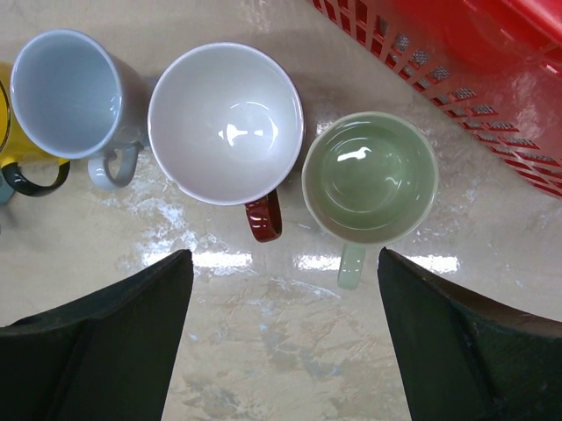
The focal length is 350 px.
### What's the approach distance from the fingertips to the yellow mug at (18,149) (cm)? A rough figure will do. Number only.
13

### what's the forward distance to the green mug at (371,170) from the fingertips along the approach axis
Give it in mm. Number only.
141

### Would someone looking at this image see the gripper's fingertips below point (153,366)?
No.

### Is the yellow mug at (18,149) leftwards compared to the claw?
Yes.

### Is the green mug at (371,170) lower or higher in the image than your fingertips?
Higher.

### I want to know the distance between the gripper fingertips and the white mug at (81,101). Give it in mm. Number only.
244

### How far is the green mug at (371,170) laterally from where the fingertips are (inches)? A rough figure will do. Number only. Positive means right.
3

